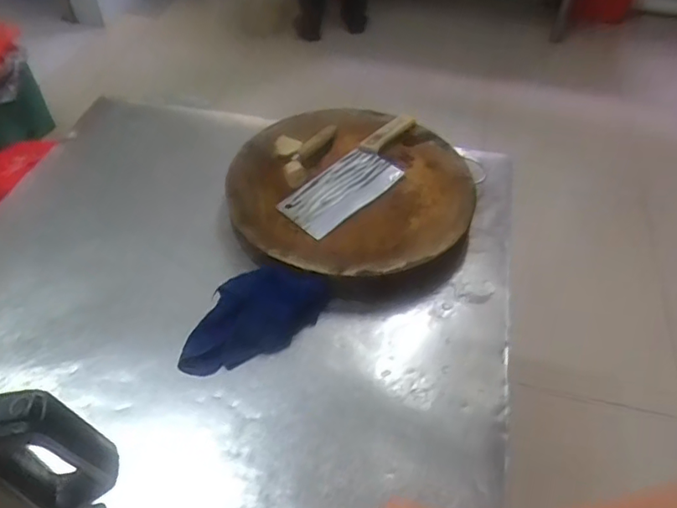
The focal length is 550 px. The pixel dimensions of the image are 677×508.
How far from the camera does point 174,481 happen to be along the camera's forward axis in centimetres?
62.6

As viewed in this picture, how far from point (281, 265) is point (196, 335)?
0.474ft

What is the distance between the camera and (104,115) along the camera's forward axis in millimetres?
1199

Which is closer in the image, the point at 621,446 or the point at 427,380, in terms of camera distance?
the point at 427,380

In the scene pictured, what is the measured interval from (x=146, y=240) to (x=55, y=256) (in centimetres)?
12.7

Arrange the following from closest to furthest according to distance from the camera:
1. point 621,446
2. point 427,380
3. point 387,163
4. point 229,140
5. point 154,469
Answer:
1. point 154,469
2. point 427,380
3. point 387,163
4. point 229,140
5. point 621,446

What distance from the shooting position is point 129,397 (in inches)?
26.83

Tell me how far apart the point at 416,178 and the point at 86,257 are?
1.711 ft

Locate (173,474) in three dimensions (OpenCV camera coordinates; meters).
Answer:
(-0.187, 0.250, 0.630)

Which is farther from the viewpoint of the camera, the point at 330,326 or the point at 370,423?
the point at 330,326

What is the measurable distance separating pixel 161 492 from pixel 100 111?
0.887 m

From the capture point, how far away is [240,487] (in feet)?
2.026

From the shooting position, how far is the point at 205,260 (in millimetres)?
850

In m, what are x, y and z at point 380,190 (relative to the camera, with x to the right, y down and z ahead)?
(0.068, -0.101, 0.888)

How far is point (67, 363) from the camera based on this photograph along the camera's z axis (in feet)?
2.349

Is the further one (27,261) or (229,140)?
(229,140)

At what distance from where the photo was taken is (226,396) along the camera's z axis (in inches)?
26.42

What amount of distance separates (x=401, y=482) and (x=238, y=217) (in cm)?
42.9

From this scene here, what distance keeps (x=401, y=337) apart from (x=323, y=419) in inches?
6.83

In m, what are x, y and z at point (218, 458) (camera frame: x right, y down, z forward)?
(-0.138, 0.235, 0.637)

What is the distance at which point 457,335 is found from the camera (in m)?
0.757

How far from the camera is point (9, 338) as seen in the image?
73.5 centimetres

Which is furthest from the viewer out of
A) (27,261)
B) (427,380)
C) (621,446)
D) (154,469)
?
(621,446)
